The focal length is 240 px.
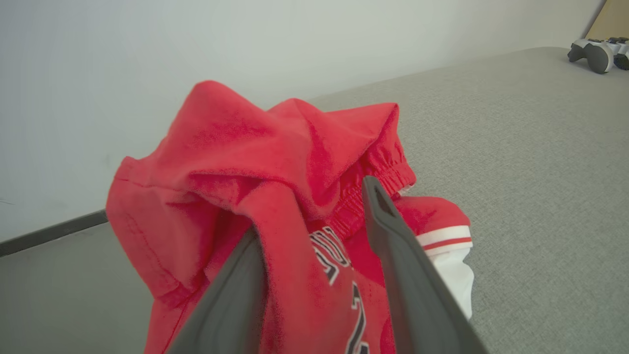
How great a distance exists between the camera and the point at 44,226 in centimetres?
66.2

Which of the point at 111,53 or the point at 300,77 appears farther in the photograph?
the point at 300,77

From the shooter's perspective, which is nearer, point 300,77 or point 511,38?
point 300,77

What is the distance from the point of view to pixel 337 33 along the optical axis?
1.999 ft

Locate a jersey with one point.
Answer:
(343,285)

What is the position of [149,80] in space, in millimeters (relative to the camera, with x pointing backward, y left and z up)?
(-533, 372, 257)

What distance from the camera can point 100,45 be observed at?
46.1 centimetres

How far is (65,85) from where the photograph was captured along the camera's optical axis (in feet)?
1.57

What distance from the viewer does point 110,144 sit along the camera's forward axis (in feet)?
1.94

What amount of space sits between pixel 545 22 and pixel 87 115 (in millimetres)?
1394

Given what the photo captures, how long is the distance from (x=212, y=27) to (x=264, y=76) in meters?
0.15

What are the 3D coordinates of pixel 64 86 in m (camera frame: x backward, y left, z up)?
(-0.480, 0.524, 0.227)

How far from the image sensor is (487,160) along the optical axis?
295 millimetres

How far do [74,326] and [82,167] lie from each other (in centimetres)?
37.9

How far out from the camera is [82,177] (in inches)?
24.25

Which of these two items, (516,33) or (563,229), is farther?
(516,33)

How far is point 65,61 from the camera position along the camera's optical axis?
454 millimetres

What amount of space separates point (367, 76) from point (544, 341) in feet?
2.36
